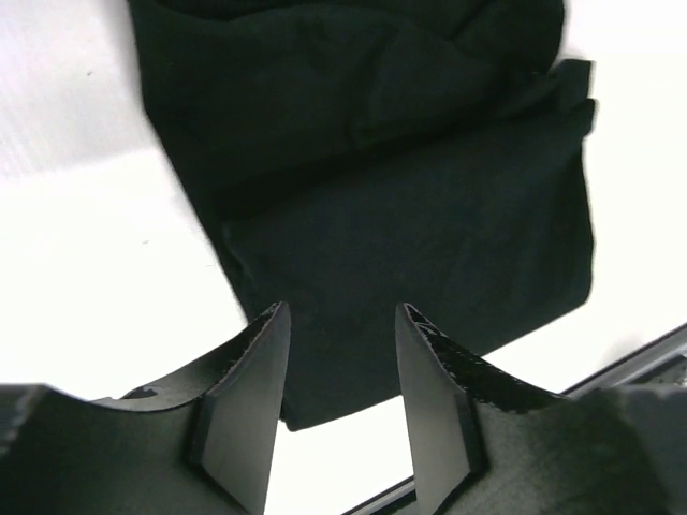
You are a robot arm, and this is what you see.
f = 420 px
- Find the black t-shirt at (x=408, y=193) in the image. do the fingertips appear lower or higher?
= lower
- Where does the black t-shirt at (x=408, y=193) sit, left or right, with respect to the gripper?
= right
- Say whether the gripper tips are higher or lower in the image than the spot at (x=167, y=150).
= lower
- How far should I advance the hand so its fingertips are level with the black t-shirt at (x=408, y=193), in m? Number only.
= 0.116
